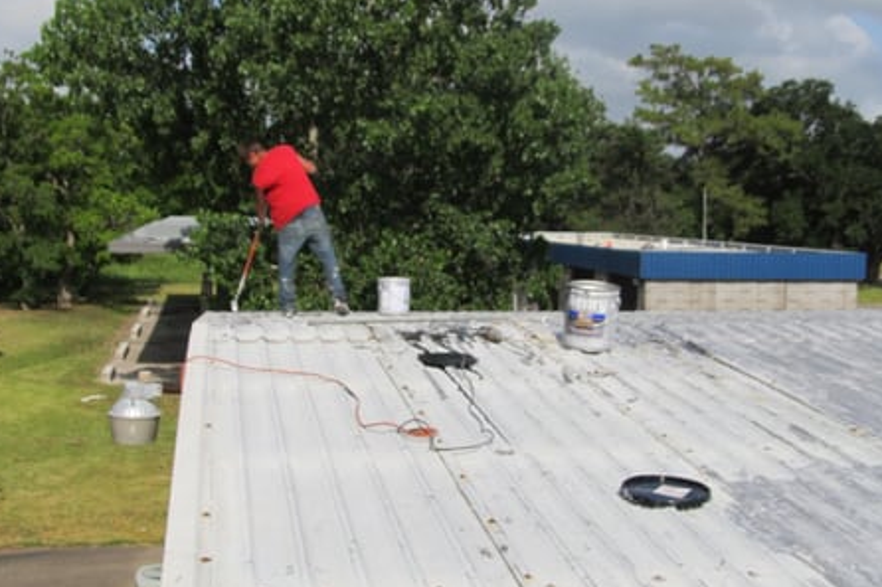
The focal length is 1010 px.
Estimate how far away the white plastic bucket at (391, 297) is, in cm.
932.0
